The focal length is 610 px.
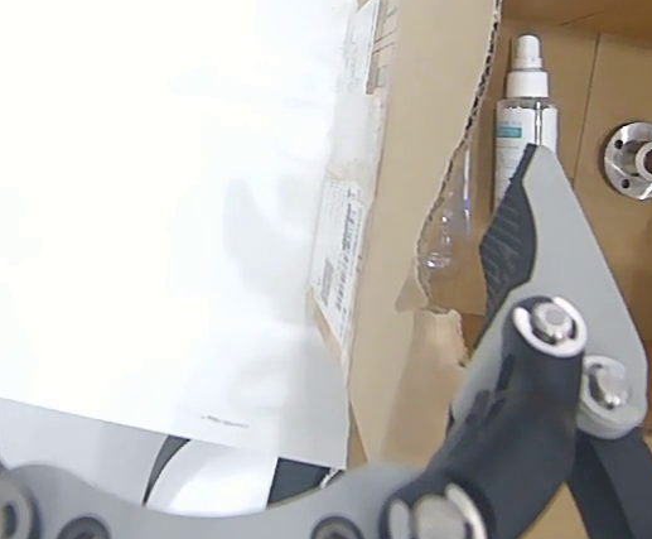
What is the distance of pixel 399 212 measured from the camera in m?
0.221

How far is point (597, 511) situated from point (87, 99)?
407mm

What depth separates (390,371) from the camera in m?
0.225

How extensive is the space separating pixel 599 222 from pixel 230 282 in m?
0.279

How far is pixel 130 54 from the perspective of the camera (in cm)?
40.7

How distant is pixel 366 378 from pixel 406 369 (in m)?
0.041

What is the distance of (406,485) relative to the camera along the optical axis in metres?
0.074

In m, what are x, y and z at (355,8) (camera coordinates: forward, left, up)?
(0.423, -0.025, 0.188)

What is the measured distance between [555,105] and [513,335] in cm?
41.9

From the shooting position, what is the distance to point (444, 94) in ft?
0.613

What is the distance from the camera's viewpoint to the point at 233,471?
817 mm

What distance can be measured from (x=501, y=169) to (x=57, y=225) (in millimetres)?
322

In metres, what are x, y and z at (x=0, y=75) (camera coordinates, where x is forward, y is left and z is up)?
(0.395, 0.237, 0.136)

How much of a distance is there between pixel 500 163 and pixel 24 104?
1.133ft

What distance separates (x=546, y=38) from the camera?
0.449 metres

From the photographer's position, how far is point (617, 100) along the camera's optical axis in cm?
46.8

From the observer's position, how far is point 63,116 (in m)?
0.410

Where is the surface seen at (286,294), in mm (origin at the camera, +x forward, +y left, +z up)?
(468, 29, -18)
